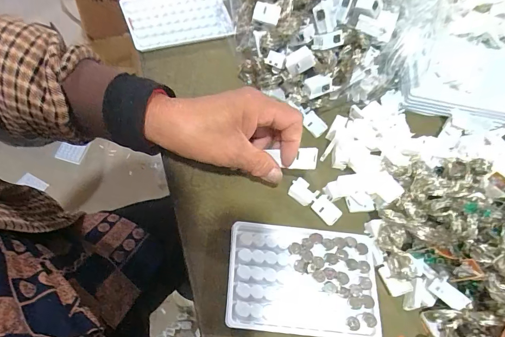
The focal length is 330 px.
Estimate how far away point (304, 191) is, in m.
0.325
